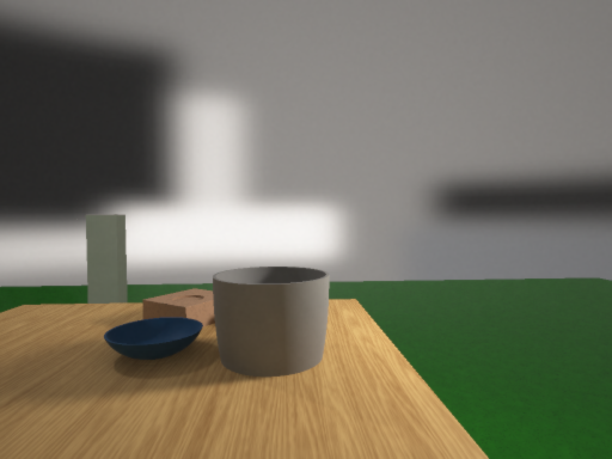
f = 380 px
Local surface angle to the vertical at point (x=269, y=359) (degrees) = 8
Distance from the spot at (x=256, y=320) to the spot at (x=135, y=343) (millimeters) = 217
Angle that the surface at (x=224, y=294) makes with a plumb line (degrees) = 1
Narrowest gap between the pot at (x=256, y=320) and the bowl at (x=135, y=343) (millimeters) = 26
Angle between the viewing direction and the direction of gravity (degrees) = 88
